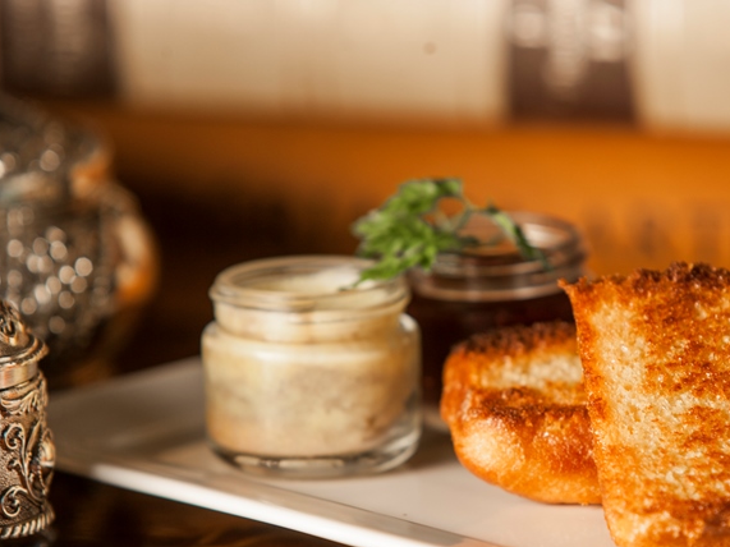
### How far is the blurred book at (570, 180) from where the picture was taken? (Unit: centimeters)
67.0 centimetres

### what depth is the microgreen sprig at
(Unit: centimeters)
53.7 centimetres

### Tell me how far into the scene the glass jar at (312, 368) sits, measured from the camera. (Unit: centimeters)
50.9 centimetres

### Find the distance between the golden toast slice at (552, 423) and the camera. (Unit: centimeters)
48.5 centimetres

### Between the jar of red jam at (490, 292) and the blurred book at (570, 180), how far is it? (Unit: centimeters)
12.1 centimetres

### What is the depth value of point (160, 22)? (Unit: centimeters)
66.3 centimetres

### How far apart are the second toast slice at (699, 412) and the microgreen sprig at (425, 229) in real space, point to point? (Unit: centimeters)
10.6 centimetres

